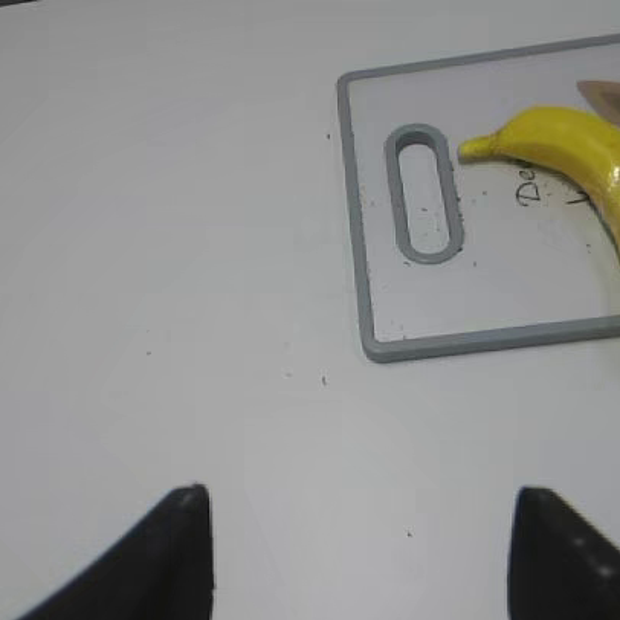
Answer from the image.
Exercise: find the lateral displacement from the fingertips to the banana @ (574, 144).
Right 5.2 in.
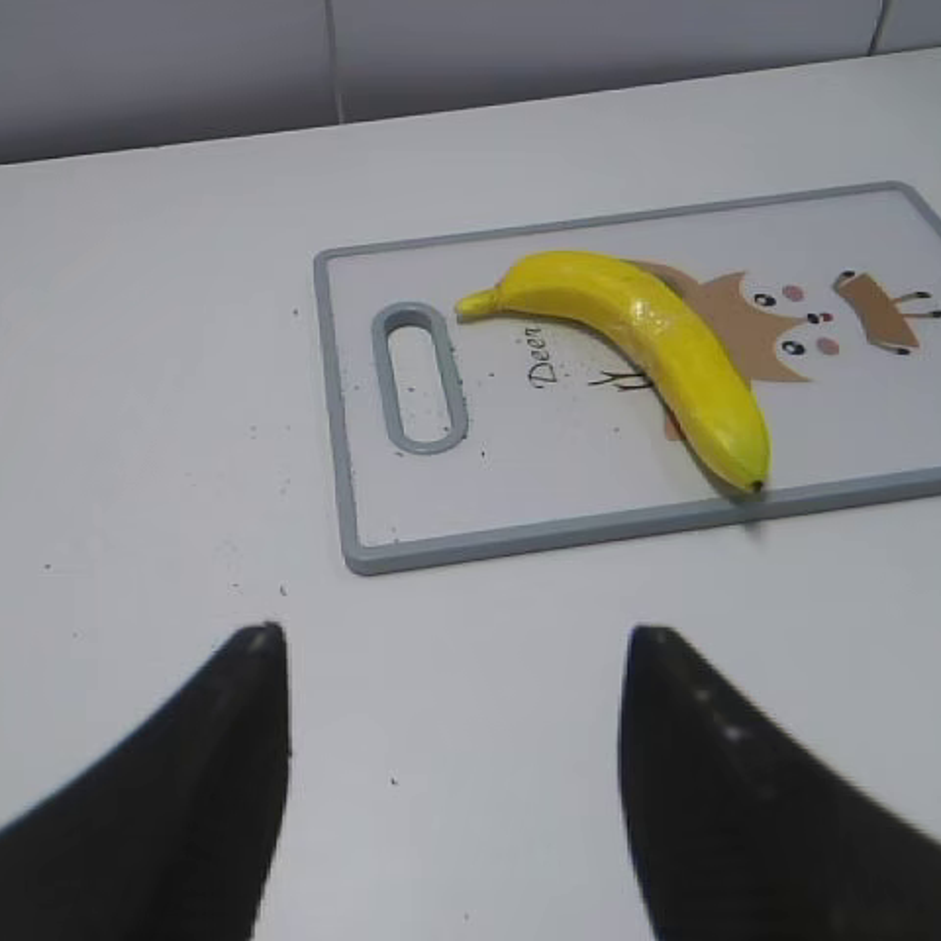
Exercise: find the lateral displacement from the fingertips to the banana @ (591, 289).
Right 3.0 in.
